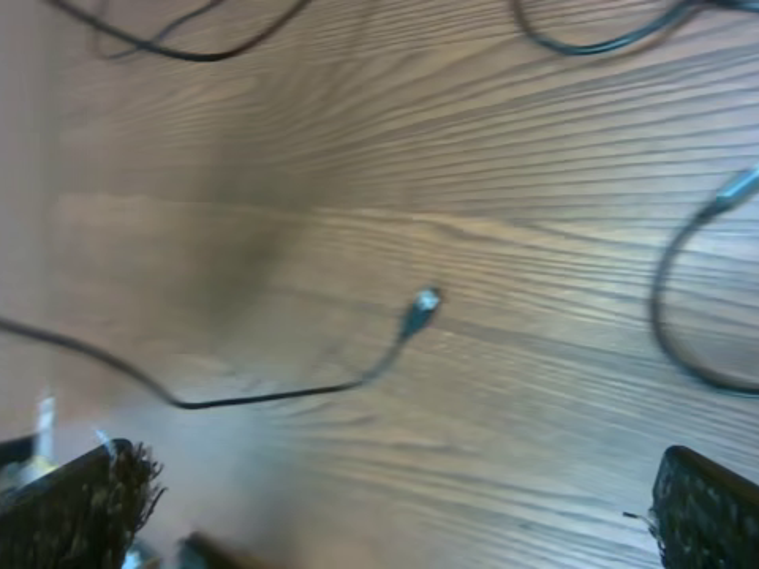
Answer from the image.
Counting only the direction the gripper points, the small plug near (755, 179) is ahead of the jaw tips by 191mm.
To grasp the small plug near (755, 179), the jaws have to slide right.
